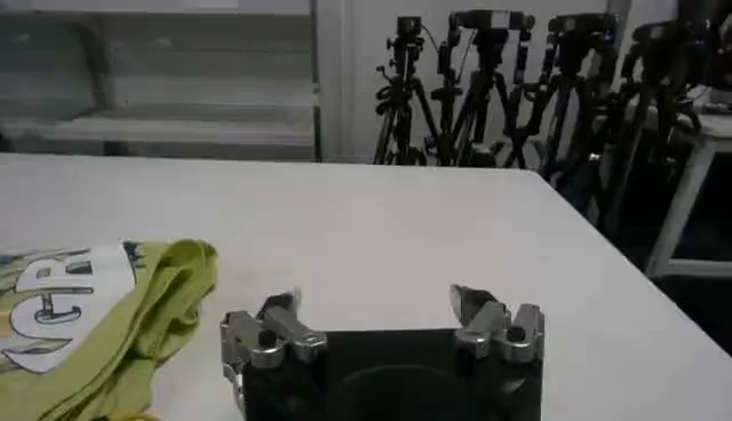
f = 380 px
What's the camera's distance to the spot at <358, 150>? (Unit: centimeters) Round it.
168 centimetres
How far is the spot at <132, 84> from the spot at <124, 137>? (Unit: centimeters) Round it.
44 centimetres
Say the depth of the spot at <208, 127>. (Unit: centimeters) Round it.
120 centimetres
What is the depth value of the spot at <124, 137>? (Unit: centimeters) Round it.
117 centimetres
Compute the depth of the spot at <492, 111> in camera coordinates. (Unit: centimeters) Round it.
135 centimetres
Estimate the camera's range to the spot at <132, 84>. (Unit: centimeters) Round it.
147 centimetres
Report the depth value at the spot at <108, 23>. (Unit: centimeters) Round it.
139 centimetres
How far is the spot at <135, 20> from where the picture was taken? (Unit: centimeters) Round it.
138 centimetres
